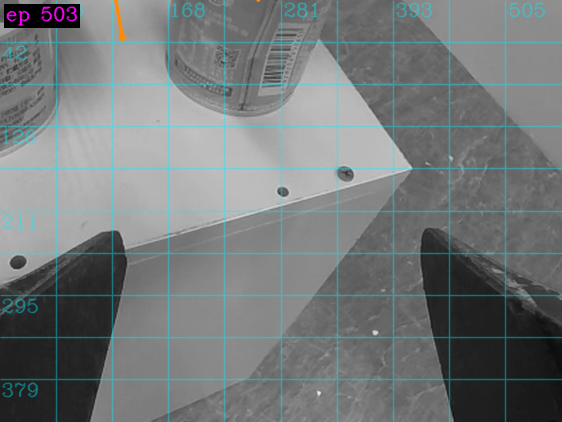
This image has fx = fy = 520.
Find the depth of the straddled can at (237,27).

0.197m

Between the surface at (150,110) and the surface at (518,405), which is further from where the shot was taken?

the surface at (150,110)

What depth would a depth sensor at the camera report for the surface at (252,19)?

0.194m

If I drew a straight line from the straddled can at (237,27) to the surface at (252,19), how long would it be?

0.007m

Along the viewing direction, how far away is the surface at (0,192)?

0.182m

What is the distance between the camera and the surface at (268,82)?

0.225m

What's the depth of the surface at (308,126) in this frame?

0.242m

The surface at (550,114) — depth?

0.867m

